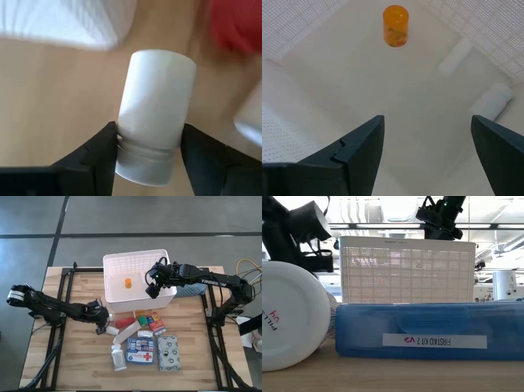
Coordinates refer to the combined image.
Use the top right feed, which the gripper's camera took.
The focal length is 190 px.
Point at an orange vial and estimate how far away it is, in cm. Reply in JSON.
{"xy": [394, 24], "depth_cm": 27.1}
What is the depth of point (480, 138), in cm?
9.5
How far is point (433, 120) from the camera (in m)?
0.307
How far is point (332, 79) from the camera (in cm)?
30.5
